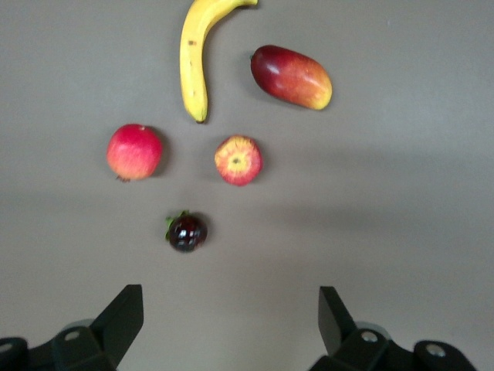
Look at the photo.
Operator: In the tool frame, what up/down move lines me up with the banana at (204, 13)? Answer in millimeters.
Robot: up 275 millimeters
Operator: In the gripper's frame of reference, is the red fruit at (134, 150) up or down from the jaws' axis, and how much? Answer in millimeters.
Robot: up 93 millimeters
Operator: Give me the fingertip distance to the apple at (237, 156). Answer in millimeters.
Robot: approx. 264 millimeters
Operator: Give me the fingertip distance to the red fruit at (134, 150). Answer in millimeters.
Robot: approx. 303 millimeters
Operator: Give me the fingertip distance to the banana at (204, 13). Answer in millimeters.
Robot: approx. 380 millimeters
